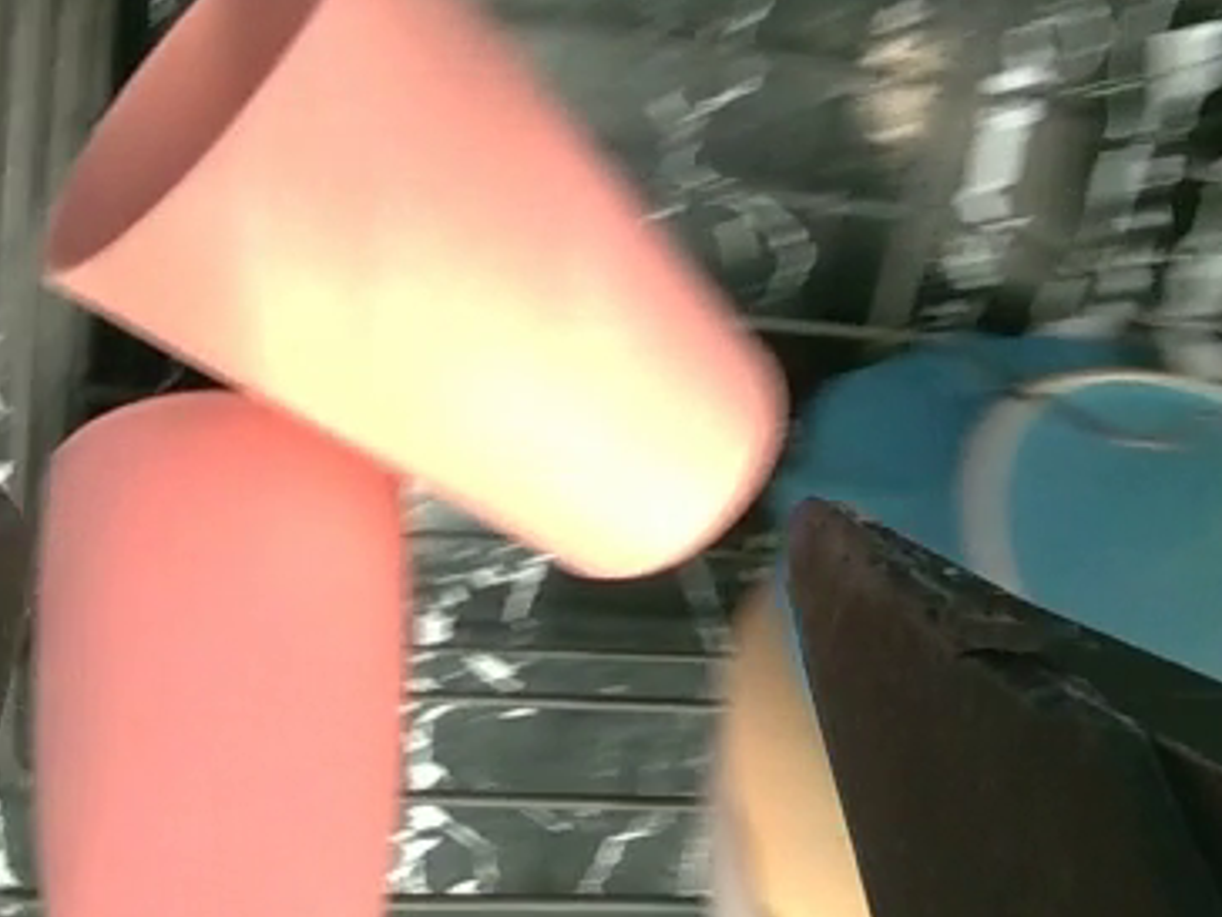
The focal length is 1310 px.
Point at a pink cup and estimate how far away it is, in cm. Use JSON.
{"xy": [334, 196], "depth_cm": 19.5}
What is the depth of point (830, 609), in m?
0.137
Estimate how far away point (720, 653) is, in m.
0.360
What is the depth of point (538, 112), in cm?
22.2
